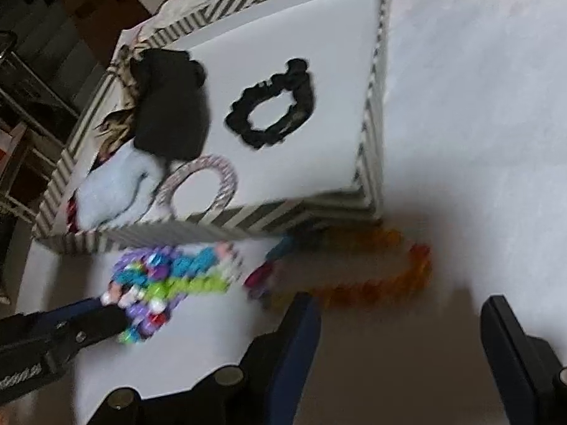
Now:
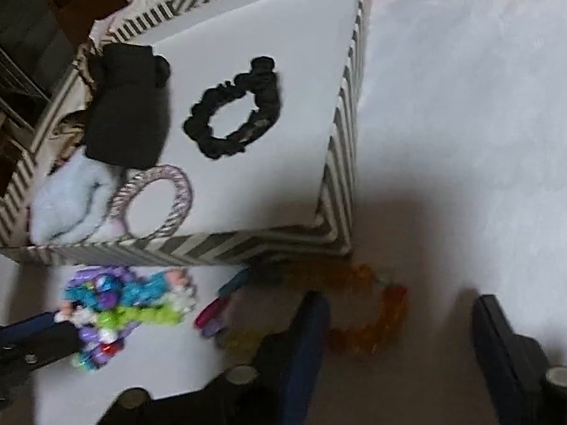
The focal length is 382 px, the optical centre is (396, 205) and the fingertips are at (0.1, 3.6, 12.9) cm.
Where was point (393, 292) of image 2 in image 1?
[418, 250]
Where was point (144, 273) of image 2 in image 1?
[191, 250]
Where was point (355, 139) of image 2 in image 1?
[382, 126]
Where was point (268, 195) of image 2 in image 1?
[308, 174]
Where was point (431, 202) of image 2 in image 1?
[448, 179]
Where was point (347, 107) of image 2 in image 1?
[376, 98]
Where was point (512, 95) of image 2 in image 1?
[518, 87]
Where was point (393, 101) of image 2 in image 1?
[412, 94]
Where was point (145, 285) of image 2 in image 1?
[194, 258]
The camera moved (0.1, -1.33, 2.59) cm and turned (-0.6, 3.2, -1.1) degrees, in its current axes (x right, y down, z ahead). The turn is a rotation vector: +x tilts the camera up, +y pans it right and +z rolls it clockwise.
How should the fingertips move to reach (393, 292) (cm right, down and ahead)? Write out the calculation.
Same point in image 1: (418, 250)
Lens distortion: small
Corrected for the turn = (418, 250) rotated by (0.6, -3.2, 1.1) degrees = (396, 246)
Shift in y = 246 - 292 = -46 px
Pixels from centre = 246 - 205 = 41 px
Depth = (focal length * move down - pixels from centre * move ahead) / shift = (382 * (-1.33) - 41 * 2.59) / (-46) = (-508.06 - 106.19) / (-46) = -614.25 / (-46) = 13.4 cm
Right of the camera = (x - centre x) * depth / focal length = (393 - 396) * 13.4 / 382 = -0.1 cm
Down from the camera = (y - centre y) * depth / focal length = (292 - 205) * 13.4 / 382 = 3.1 cm
Offset = (right, down, depth) - fingertips = (-0.1, 3.1, 13.4) - (0.1, 3.6, 12.9) = (-0.2, -0.5, 0.5) cm
If I closed now, would that point be between the fingertips? maybe
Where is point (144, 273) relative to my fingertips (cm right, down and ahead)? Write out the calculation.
Same point in image 1: (191, 250)
Lens distortion: too large to triangulate
Depth: about 16.3 cm
Right of the camera: about -12.9 cm
Down from the camera: about 3.5 cm
Offset = (right, down, depth) - fingertips = (-12.9, 3.5, 16.3) - (0.1, 3.6, 12.9) = (-13.0, -0.1, 3.4) cm
If I closed now, would that point be between the fingertips? no
